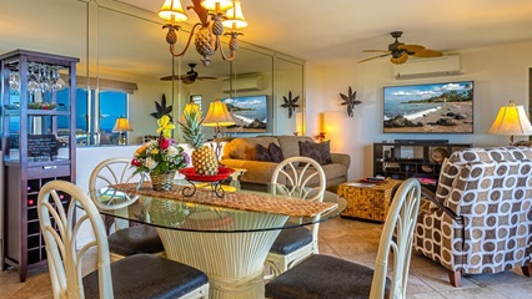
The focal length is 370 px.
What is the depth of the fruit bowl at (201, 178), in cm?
216.8
